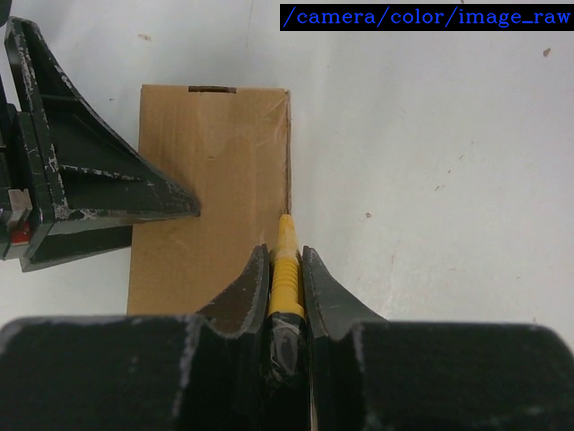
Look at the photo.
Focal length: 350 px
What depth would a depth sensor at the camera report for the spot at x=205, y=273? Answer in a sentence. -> As far as I can tell, the spot at x=205, y=273 is 0.202 metres from the camera.
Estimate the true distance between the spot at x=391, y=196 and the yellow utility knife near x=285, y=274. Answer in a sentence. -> A straight line from the spot at x=391, y=196 to the yellow utility knife near x=285, y=274 would be 0.174 metres long.
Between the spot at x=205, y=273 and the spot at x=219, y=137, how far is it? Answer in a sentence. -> A straight line from the spot at x=219, y=137 to the spot at x=205, y=273 would be 0.081 metres long.
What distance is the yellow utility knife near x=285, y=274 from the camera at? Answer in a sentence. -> The yellow utility knife near x=285, y=274 has a depth from the camera of 0.112 metres.
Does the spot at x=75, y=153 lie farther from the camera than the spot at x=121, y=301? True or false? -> false
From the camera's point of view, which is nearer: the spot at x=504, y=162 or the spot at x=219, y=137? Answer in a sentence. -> Between the spot at x=504, y=162 and the spot at x=219, y=137, the lens is nearest to the spot at x=219, y=137.
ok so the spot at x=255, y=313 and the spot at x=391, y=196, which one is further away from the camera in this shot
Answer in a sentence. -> Of the spot at x=255, y=313 and the spot at x=391, y=196, the more remote from the camera is the spot at x=391, y=196.
